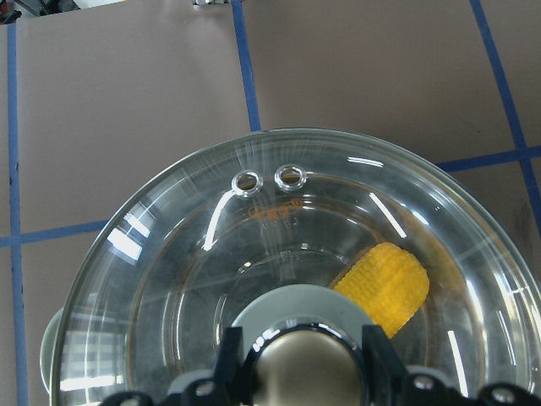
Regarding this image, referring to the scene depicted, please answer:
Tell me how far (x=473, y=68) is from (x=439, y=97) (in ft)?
0.147

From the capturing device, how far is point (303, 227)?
0.869 feet

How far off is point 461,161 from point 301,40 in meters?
0.194

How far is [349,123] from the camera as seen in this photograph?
1.221 ft

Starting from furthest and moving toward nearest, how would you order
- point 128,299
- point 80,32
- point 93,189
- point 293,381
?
point 80,32
point 93,189
point 128,299
point 293,381

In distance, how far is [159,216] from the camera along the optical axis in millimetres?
236

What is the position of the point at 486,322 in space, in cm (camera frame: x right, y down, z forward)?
(11.8, 6.9, 21.9)

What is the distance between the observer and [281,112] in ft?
1.241

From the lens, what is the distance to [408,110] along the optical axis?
371mm

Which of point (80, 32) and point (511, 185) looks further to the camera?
point (80, 32)

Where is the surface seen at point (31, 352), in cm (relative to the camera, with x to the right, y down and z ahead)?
(-22.0, 13.7, 35.0)

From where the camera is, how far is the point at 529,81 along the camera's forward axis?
0.369 m

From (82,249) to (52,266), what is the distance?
32mm

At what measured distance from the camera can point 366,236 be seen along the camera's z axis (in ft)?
0.872

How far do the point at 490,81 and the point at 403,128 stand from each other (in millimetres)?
96

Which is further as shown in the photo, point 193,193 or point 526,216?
point 526,216

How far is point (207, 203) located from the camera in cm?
24.5
